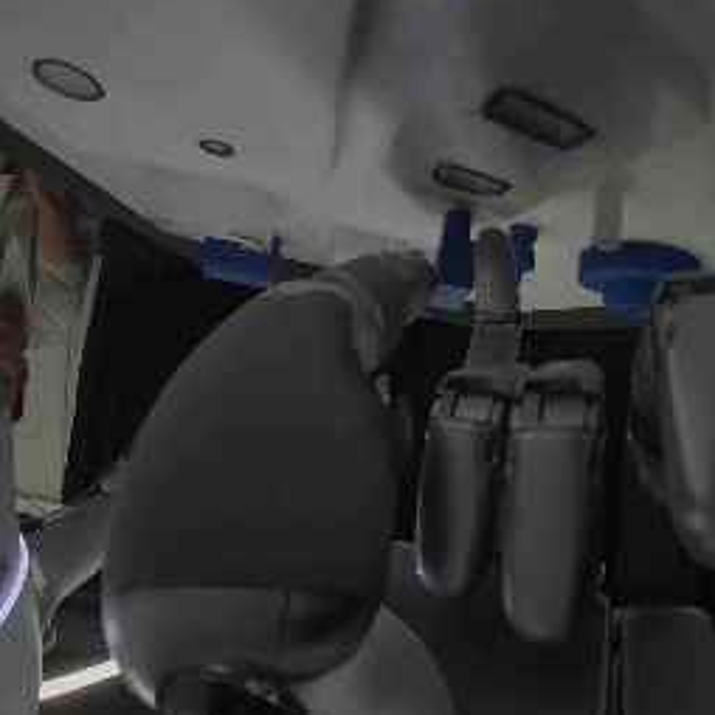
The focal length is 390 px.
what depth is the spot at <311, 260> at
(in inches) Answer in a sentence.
The spot at <311, 260> sits about 13.8 in away.
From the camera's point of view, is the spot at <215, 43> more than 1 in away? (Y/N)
Y
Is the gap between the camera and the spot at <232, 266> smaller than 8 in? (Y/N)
N
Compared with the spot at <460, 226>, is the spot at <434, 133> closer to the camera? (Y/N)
Y
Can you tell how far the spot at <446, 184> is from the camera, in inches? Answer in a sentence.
It's 4.5 in away.
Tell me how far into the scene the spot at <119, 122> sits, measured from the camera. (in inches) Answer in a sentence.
It's 4.2 in away.
